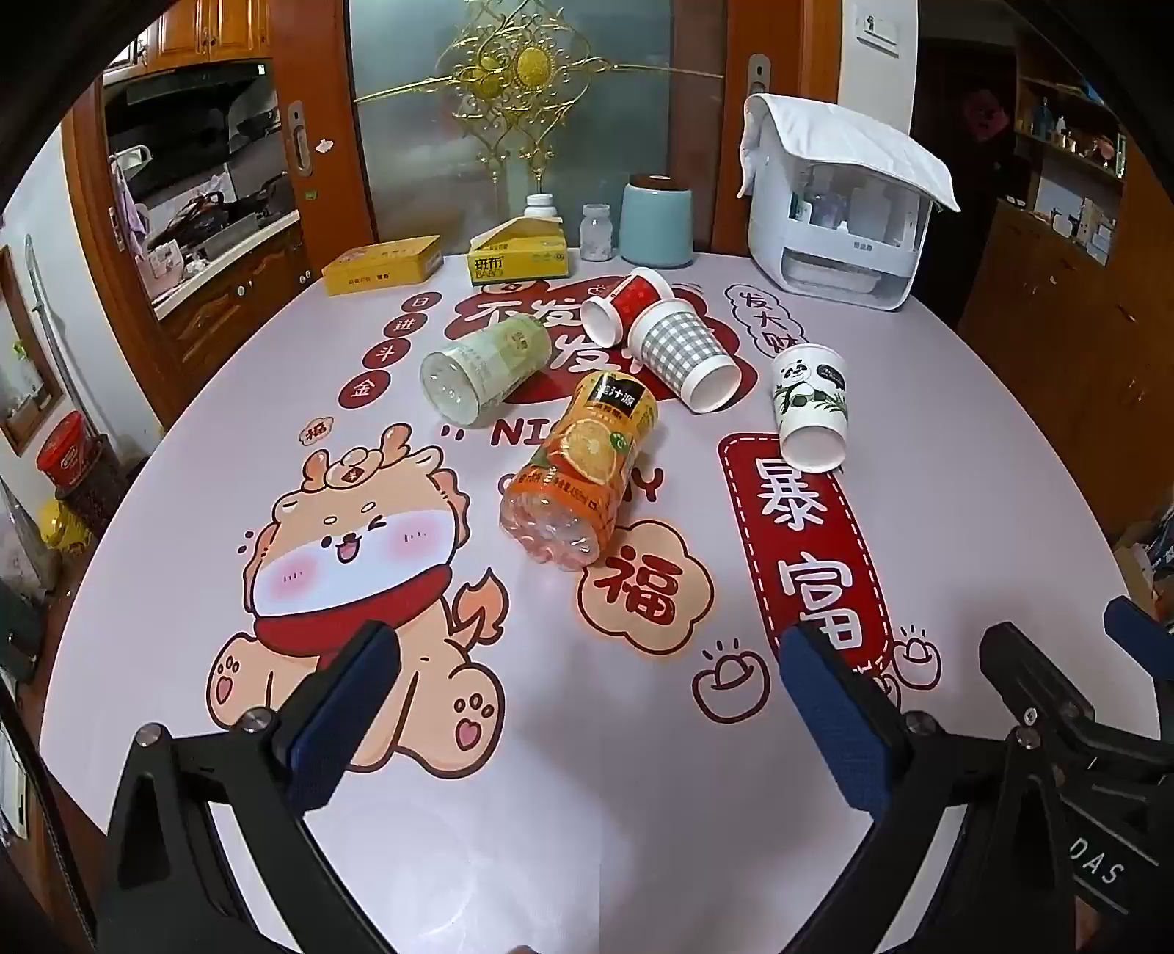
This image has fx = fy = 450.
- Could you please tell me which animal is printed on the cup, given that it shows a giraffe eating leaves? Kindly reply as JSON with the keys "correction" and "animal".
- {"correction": "The printed cup does not show a giraffe; it shows a panda.", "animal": "panda"}
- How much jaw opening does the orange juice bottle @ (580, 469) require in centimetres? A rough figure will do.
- 6 centimeters
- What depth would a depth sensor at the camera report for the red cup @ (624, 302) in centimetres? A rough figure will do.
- 40 centimeters
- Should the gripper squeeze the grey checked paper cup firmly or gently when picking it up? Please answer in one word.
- Gently
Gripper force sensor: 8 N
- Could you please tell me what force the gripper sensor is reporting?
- The gripper force sensor is reporting 8 N.
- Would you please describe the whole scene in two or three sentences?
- A round table with a festive cover of Chinese characters and a cartoon creature stands in a home, with paper cups and drink bottles lying on it. Yellow boxes, jars and a white container draped with a cloth sit towards the back. Behind the table are a frosted glass door with gold decoration and a kitchen area, while dark gripper jaws with blue pads show in the foreground.
